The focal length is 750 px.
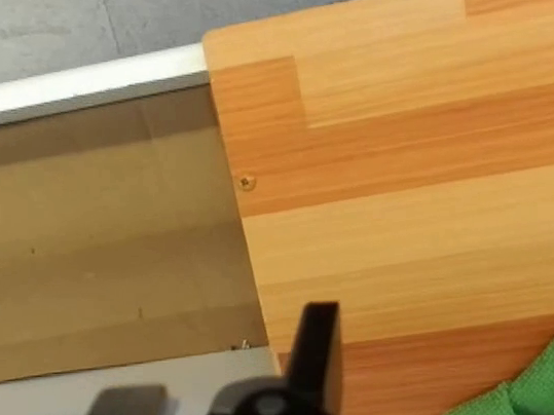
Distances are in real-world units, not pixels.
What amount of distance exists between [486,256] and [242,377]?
151mm

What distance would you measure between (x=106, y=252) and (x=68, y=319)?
48mm

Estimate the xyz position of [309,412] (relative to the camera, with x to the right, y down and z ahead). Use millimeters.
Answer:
(5, 31, 114)

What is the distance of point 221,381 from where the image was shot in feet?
1.246

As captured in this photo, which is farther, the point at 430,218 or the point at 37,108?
the point at 37,108

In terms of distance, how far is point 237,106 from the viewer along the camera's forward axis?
0.309 metres

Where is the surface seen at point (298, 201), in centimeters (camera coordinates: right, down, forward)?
(0.9, -0.2, 30.6)

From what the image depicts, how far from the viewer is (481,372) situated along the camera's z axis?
0.291 m

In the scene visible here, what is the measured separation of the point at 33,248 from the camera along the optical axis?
0.442 meters

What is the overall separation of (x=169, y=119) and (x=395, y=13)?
15.7 centimetres

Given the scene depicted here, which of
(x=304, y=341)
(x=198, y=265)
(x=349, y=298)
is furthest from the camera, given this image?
(x=198, y=265)

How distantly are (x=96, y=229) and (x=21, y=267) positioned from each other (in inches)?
2.02

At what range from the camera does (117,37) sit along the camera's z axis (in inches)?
39.71

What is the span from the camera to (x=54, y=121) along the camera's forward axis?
1.385ft

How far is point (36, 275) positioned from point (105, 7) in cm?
63.3

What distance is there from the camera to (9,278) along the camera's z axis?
1.478 feet

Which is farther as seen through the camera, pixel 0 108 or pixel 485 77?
pixel 0 108

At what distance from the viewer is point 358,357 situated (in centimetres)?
30.5

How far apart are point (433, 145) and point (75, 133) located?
0.210m

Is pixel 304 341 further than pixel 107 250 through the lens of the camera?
No

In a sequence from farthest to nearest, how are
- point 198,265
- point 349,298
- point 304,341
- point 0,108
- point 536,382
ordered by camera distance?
point 198,265 > point 0,108 > point 349,298 > point 536,382 > point 304,341

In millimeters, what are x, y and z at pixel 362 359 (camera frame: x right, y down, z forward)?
(35, 62, 305)

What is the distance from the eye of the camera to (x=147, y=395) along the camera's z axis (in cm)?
11.9
